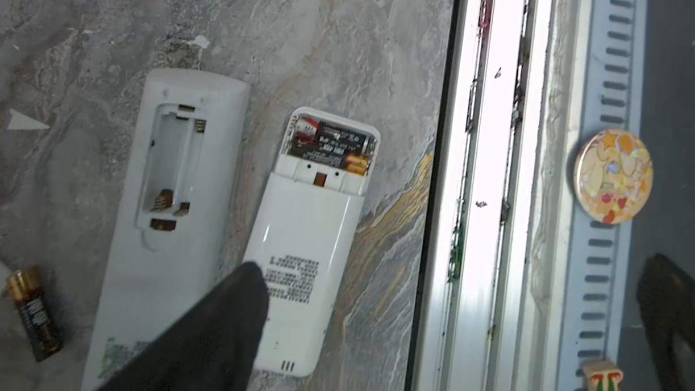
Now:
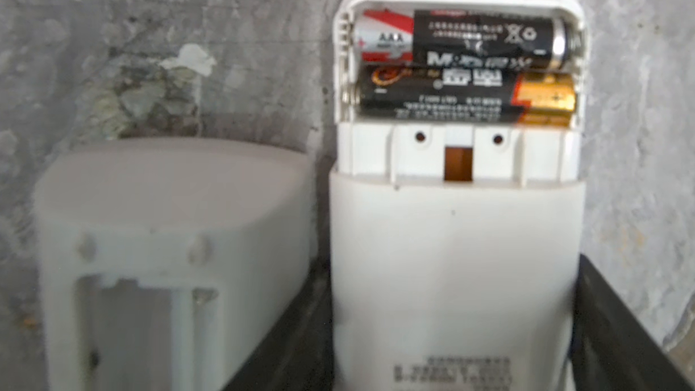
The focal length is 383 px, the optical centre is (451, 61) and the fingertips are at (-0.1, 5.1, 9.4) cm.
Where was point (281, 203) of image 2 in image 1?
[232, 88]
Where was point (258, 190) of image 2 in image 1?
[227, 86]
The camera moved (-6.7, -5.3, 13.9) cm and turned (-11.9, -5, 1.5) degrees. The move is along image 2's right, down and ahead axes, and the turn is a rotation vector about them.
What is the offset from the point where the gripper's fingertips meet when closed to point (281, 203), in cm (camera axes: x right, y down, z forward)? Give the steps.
Match in image 1: (232, 88)
Lens distortion: small
With the camera's turn undone = (232, 88) rotated by (11.9, 5, -1.5) degrees = (273, 14)
Parallax in y = 14 - 203 = -189 px
Pixels from centre = 14 - 61 = -47 px
Depth = (focal length · move down - pixels from centre · move ahead) / parallax = (383 · (-5.3) - (-47) · 13.9) / (-189) = (-2029.9 - (-653.3)) / (-189) = -1376.6 / (-189) = 7.3 cm
Right of the camera ≈ -3.2 cm
Down from the camera ≈ 2.5 cm
From the fingertips = (right, down, depth) - fingertips = (-3.2, 2.5, 7.3) - (-0.1, 5.1, 9.4) = (-3.1, -2.6, -2.1) cm
Is that point where the fingertips would close? no
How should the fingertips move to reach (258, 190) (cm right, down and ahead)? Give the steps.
Match in image 1: (227, 86)
Lens distortion: small
With the camera's turn undone = (227, 86) rotated by (11.9, 5, -1.5) degrees = (268, 12)
Parallax in y = 12 - 190 = -178 px
Pixels from centre = 12 - 61 = -49 px
Depth = (focal length · move down - pixels from centre · move ahead) / parallax = (383 · (-5.3) - (-49) · 13.9) / (-178) = (-2029.9 - (-681.1)) / (-178) = -1348.8 / (-178) = 7.6 cm
Right of the camera ≈ -3.8 cm
Down from the camera ≈ 2.4 cm
From the fingertips = (right, down, depth) - fingertips = (-3.8, 2.4, 7.6) - (-0.1, 5.1, 9.4) = (-3.7, -2.7, -1.8) cm
Is that point where the fingertips would close? no
